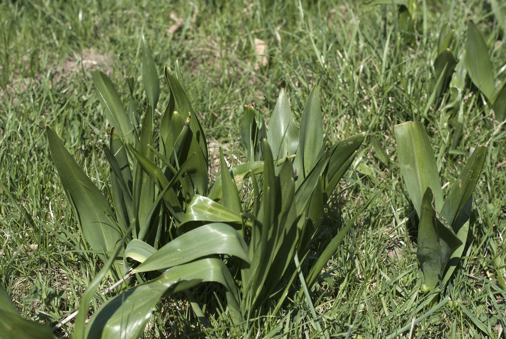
What's the distance from my viewpoint to the clump of broad green leaves @ (199, 207)?

roughly 73.0 cm

Wider than 20 cm? I mean the clump of broad green leaves @ (199, 207).

yes

what is distance of the small twig on ground to the camera

roughly 79.6 cm

